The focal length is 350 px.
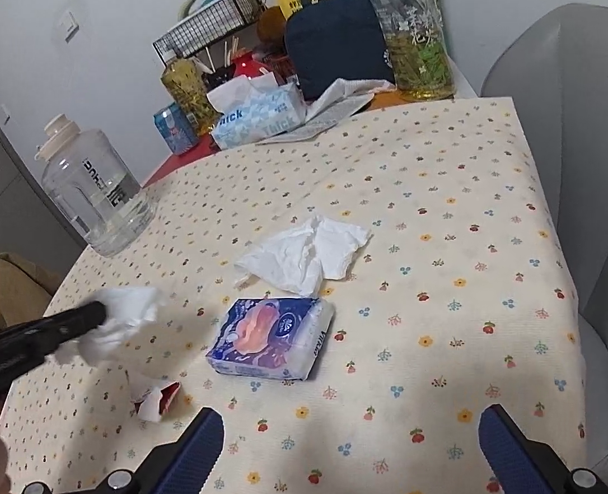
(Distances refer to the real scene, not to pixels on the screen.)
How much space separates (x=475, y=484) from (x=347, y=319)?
0.414ft

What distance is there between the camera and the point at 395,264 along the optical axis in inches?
9.09

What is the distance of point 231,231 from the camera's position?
1.158 feet

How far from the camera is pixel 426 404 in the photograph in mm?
152

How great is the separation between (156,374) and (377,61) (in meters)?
0.521

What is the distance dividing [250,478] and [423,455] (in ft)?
0.315

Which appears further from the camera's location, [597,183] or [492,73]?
[492,73]

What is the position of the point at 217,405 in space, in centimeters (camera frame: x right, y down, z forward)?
(-5.9, 9.9, 20.2)

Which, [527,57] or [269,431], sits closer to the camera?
[269,431]

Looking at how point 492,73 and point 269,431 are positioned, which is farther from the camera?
point 492,73

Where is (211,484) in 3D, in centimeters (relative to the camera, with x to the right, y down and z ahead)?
(-5.9, 13.4, 16.2)

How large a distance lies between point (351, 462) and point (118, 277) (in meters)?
0.379

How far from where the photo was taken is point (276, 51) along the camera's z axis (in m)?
0.772

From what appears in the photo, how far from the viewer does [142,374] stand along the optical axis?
0.239 m

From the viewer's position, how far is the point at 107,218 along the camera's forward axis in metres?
0.441

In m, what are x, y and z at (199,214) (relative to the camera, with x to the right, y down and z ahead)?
(-0.132, -0.044, 0.420)

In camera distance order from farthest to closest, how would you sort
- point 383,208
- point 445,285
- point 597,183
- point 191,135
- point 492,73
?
1. point 191,135
2. point 492,73
3. point 597,183
4. point 383,208
5. point 445,285

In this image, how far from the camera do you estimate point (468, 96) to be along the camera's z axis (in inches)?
16.79

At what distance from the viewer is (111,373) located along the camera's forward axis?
0.897ft

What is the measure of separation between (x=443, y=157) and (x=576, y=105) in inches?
9.54

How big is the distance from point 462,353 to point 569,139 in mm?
392

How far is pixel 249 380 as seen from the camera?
207 mm

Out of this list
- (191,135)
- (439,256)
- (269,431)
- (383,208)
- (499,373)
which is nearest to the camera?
(499,373)
